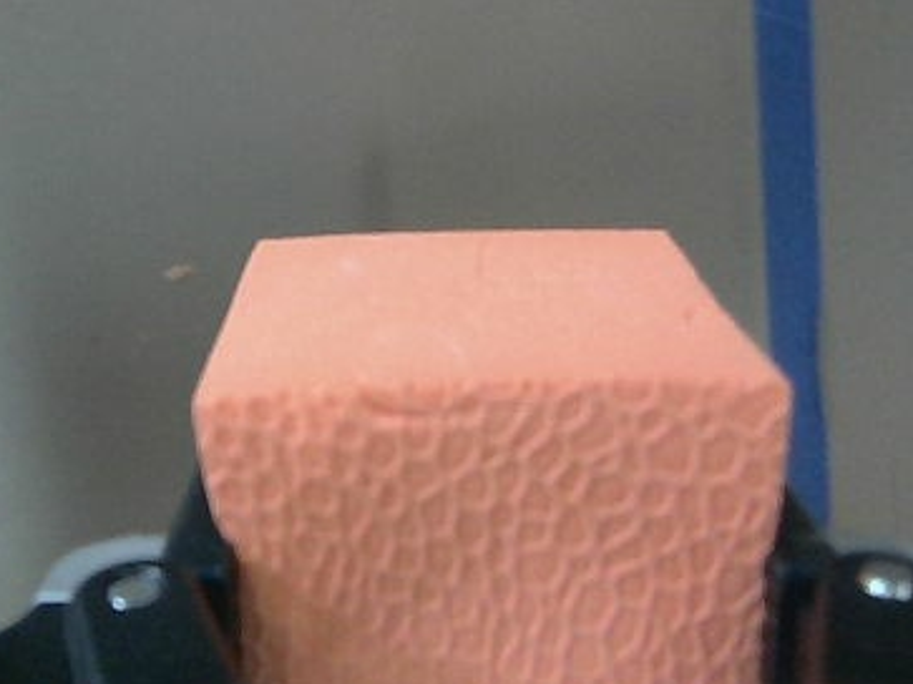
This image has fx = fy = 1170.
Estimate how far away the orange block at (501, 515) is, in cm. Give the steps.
Physical size ≈ 5.7 cm
Edge pixels: (215, 515), (775, 515)
Apparent size = 775 − 215 = 560 px
Depth = focal length × physical size ÷ apparent size = 1170 × 5.7 ÷ 560 = 11.9 cm
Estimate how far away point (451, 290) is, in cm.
14.1
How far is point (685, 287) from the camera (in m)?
0.138
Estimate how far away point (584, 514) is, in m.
0.118
